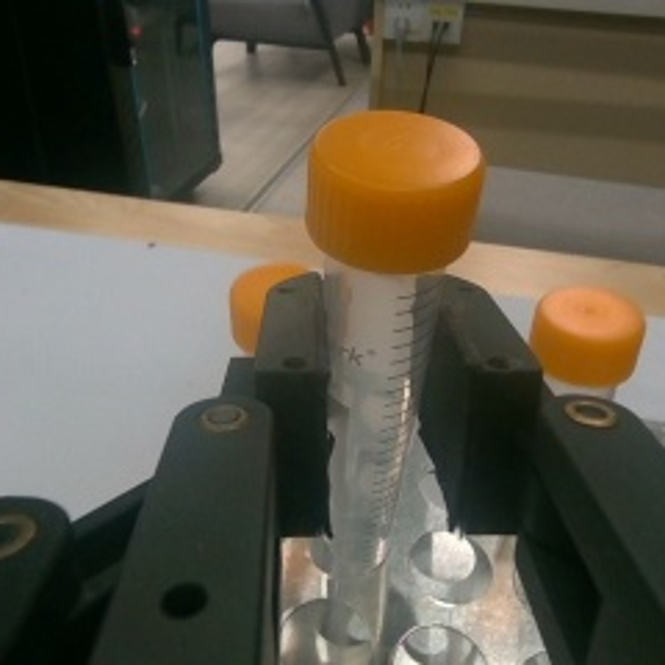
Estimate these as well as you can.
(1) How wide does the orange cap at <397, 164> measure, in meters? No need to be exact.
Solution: 0.02m.
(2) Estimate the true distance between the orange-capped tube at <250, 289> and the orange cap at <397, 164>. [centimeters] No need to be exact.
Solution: 6cm.
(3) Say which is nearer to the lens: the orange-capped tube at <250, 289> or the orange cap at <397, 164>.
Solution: The orange cap.
